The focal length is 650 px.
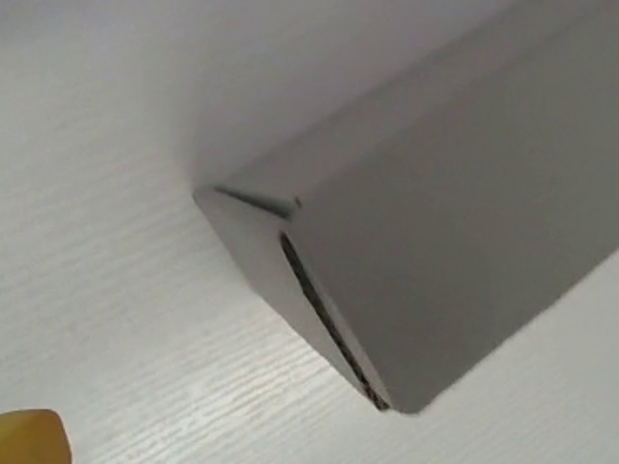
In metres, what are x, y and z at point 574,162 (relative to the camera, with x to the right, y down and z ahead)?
(0.052, -0.014, 0.124)

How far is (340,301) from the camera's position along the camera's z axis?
11.0 cm

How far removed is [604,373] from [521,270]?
0.623 feet

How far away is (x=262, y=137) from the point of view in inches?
8.31

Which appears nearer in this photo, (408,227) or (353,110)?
(408,227)

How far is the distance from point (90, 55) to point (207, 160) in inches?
1.78

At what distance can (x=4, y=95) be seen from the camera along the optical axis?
7.23 inches

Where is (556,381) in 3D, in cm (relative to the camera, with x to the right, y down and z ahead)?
(10.4, 6.3, 27.1)

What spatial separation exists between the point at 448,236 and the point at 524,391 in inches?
6.90

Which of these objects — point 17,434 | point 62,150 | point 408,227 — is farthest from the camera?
point 62,150

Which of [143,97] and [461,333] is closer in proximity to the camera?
[461,333]

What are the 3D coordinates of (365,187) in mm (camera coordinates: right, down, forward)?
(10, -8, 110)

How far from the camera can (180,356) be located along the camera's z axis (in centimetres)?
21.4

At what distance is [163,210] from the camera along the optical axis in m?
0.204

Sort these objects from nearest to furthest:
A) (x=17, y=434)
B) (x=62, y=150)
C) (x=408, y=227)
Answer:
1. (x=17, y=434)
2. (x=408, y=227)
3. (x=62, y=150)

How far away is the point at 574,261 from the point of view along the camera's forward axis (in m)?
0.125

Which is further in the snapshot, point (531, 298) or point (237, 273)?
point (237, 273)

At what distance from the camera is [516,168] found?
0.120 m

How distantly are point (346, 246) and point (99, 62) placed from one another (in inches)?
4.59

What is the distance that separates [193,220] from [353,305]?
10.8 cm

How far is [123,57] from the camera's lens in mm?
192

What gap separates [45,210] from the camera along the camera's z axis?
19.3 centimetres
